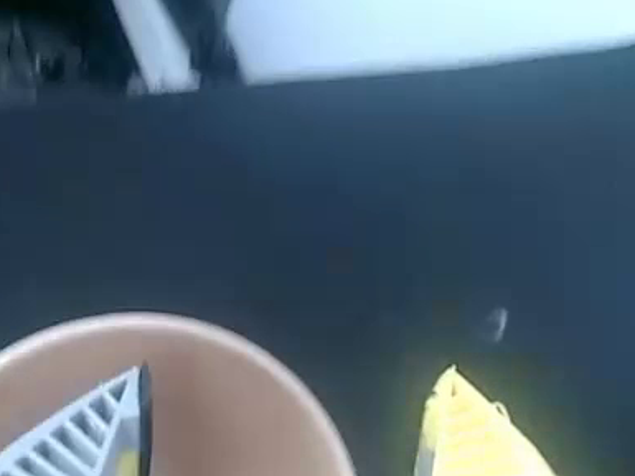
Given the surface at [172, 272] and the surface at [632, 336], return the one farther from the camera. The surface at [632, 336].
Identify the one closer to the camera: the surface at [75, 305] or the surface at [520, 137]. The surface at [75, 305].
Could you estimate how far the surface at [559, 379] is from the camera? 40.7 centimetres.
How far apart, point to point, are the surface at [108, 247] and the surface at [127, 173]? 4.9 centimetres.
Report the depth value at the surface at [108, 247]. 36.0 centimetres.
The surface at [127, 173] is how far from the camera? 38.9 centimetres.
